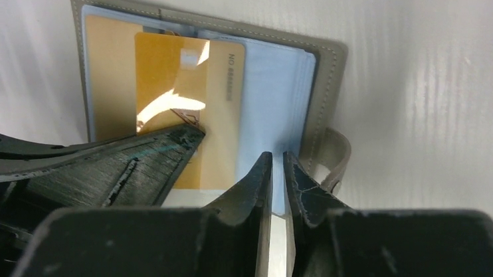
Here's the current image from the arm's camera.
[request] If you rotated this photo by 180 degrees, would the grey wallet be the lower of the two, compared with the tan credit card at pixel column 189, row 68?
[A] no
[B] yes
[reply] A
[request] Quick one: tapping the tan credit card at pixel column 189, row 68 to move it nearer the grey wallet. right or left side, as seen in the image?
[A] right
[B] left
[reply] B
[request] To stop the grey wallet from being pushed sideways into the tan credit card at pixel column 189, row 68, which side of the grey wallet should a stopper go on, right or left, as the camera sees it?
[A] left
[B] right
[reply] A
